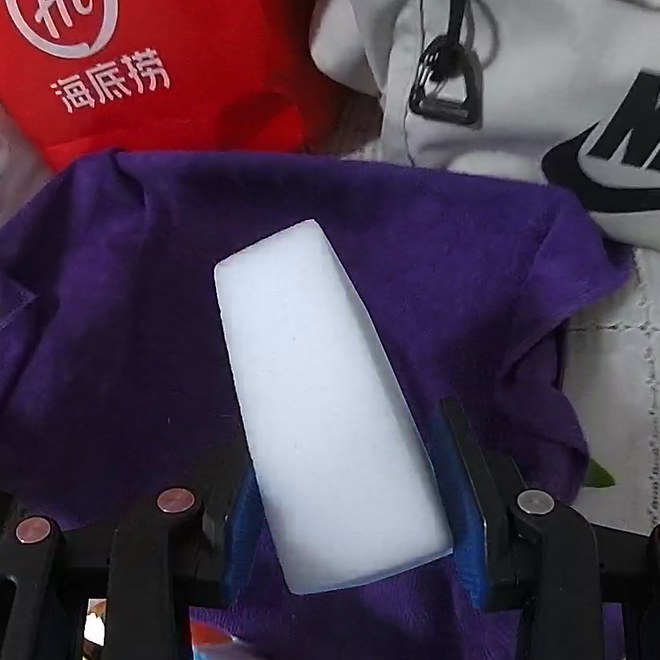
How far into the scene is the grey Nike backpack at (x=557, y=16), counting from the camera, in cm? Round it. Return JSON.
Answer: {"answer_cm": 15}
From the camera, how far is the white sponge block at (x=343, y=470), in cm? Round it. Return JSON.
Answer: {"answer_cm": 9}
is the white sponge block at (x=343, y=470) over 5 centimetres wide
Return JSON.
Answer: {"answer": false}
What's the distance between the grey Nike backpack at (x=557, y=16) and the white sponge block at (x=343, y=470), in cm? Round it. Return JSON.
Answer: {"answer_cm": 17}
